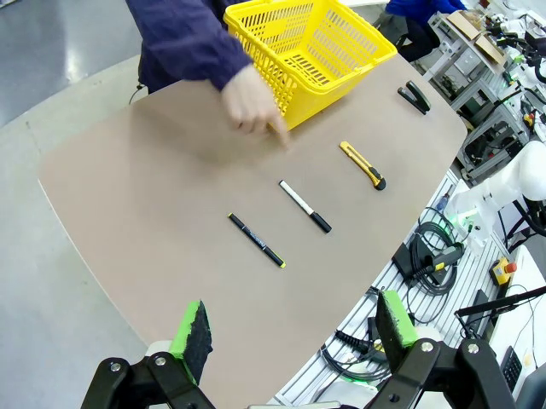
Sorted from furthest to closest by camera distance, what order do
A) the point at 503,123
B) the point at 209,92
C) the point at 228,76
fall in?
the point at 503,123 → the point at 209,92 → the point at 228,76

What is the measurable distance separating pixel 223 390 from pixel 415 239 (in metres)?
0.677

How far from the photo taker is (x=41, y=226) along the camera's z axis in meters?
1.185

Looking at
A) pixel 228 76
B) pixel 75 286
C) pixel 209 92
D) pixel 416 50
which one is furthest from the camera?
pixel 416 50

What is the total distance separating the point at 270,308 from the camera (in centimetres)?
50.6

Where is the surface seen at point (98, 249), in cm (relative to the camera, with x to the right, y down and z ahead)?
(-28.5, 6.8, 45.0)

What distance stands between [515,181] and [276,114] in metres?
0.793

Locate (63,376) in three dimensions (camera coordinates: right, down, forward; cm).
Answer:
(-90.7, 73.3, 98.0)

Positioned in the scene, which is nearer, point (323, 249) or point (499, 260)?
point (323, 249)

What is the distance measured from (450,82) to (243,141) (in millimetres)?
2771

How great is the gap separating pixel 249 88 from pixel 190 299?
0.349m

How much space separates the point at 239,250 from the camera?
0.529m

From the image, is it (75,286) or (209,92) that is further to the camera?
(75,286)

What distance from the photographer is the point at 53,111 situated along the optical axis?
1.408m

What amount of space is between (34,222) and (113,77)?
3.275ft

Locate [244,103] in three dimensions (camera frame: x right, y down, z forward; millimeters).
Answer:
(-43, -163, 461)

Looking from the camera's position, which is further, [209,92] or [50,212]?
[50,212]

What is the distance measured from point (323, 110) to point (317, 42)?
20.7 centimetres

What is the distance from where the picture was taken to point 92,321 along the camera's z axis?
44.45 inches

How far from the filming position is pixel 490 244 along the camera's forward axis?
3.255 ft

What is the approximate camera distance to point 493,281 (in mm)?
919

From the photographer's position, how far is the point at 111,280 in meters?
0.439

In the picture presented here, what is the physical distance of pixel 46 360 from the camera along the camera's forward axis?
3.203ft
